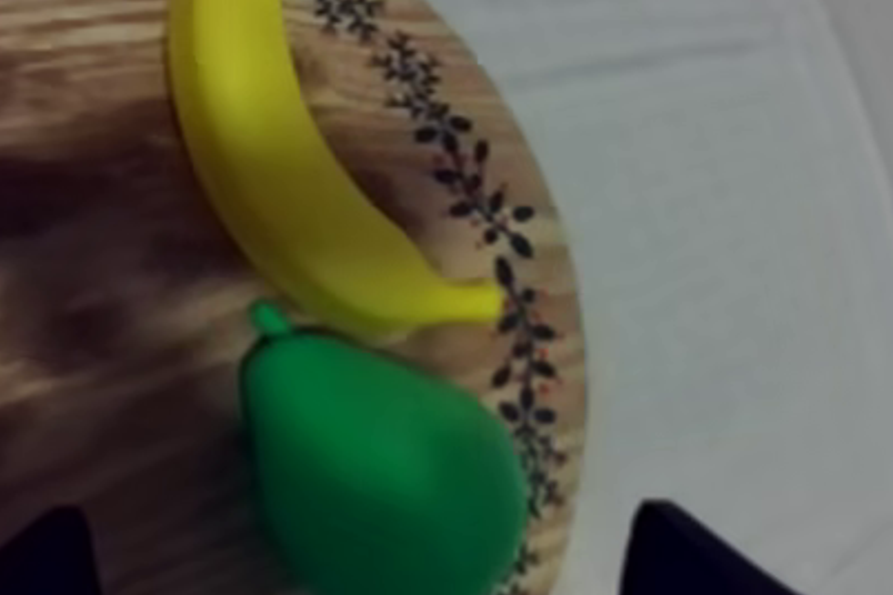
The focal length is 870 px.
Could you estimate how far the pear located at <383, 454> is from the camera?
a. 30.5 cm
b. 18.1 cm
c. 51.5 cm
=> b.
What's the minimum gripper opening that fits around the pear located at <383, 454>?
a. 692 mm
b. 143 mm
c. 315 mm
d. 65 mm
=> d.
